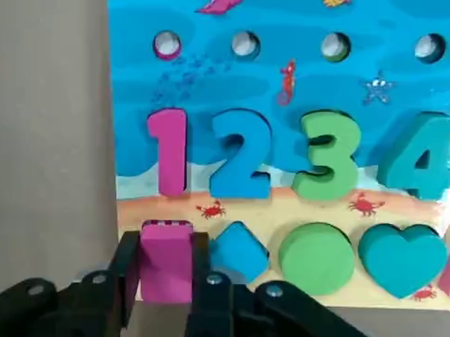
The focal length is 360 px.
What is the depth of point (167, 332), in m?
0.189
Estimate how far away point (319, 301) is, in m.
0.172
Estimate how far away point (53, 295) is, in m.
0.106
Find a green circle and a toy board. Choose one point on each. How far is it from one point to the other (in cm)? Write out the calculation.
Green circle: pixel (317, 254), depth ≈ 16.1 cm
Toy board: pixel (292, 56), depth ≈ 14.7 cm
Gap across the image ≈ 8.9 cm
Depth gap = 16.1 − 14.7 = 1.4 cm
Total distance = √(gap across the image² + depth gap²) = √(8.9² + 1.4²) = 9.0 cm
